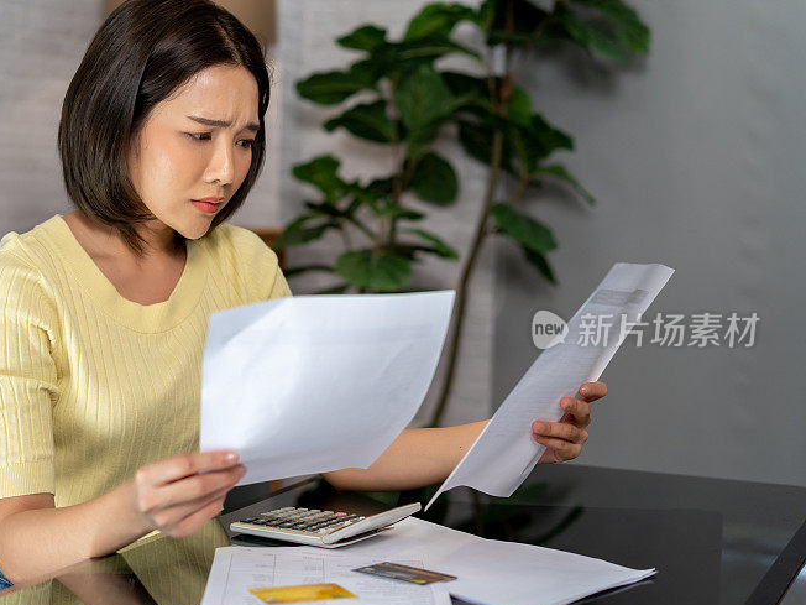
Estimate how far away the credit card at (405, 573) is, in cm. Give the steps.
Endpoints: (353, 570), (456, 578)
Physical span ~ 9.3 cm
Span in the image = sqrt((456 - 353)**2 + (578 - 570)**2) = 103 px
Focal length ~ 1020 px
Distance = focal length * physical span / span in the image = 1020 * 9.3 / 103 = 92.1 cm
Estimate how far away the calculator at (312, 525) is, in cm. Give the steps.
Endpoints: (233, 521), (412, 515)
Physical span ~ 18.8 cm
Span in the image = sqrt((412 - 233)**2 + (521 - 515)**2) = 179 px
Distance = focal length * physical span / span in the image = 1020 * 18.8 / 179 = 107.1 cm
